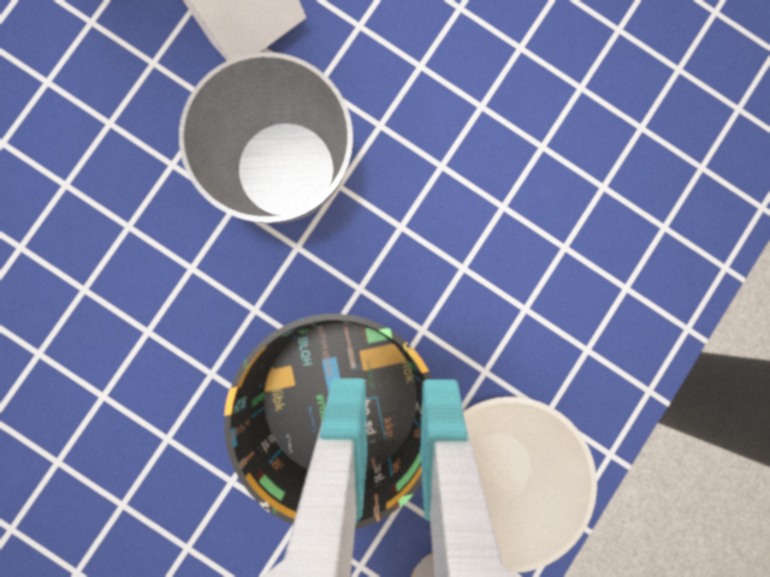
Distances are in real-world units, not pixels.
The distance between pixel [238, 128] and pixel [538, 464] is 11 inches.
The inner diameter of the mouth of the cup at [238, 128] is 3 inches.
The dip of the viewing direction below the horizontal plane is 87 deg.
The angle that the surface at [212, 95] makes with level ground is 81 deg.
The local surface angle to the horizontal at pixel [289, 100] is 75 deg.
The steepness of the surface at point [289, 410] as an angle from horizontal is 0 deg.
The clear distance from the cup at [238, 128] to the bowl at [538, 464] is 6 inches.
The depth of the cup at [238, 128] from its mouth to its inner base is 2 inches.
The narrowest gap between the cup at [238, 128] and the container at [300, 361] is 2 inches.
